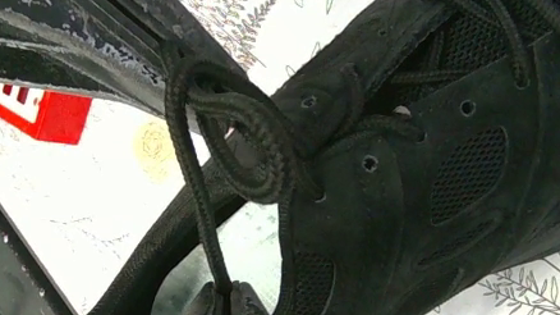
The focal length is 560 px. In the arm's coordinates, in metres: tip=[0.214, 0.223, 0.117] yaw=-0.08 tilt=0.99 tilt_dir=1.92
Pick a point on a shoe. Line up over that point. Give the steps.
Shoe: pixel (531, 82)
Going straight down, the gripper lands at: (365, 262)
Error right in the picture ≈ 0.070 m
Error up in the picture ≈ 0.056 m
Picture right, in the arm's axes = (cos(yaw), sin(yaw)) = (cos(-0.08), sin(-0.08)) = (0.997, -0.080)
Picture up, in the arm's axes = (-sin(yaw), cos(yaw)) = (0.080, 0.997)
Move = error right * picture right + error up * picture up = 0.070 * (0.997, -0.080) + 0.056 * (0.080, 0.997) = (0.074, 0.050) m
Target = tip + move = (0.214, 0.223) + (0.074, 0.050) = (0.288, 0.273) m
Length of the move = sqrt(0.074^2 + 0.050^2) = 0.089 m
Lined up before the move (within 0.02 m)? 0.089 >= 0.02, so no
